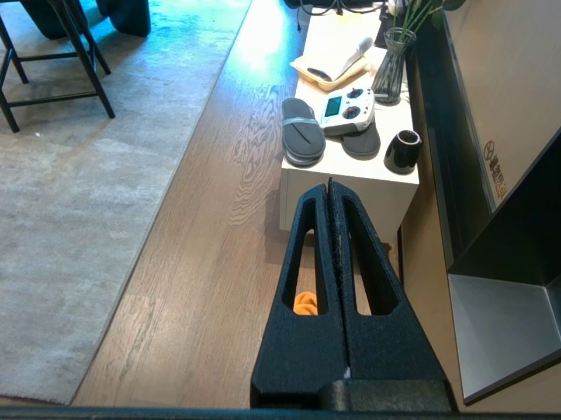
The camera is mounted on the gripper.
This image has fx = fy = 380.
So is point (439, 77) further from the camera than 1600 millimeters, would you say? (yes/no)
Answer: no
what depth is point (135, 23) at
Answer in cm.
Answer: 212.2 centimeters
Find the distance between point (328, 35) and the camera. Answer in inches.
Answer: 58.1 inches
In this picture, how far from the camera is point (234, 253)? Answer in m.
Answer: 1.317 meters
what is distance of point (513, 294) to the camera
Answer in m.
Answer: 0.837 meters
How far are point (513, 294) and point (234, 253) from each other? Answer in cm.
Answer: 85.3 centimeters
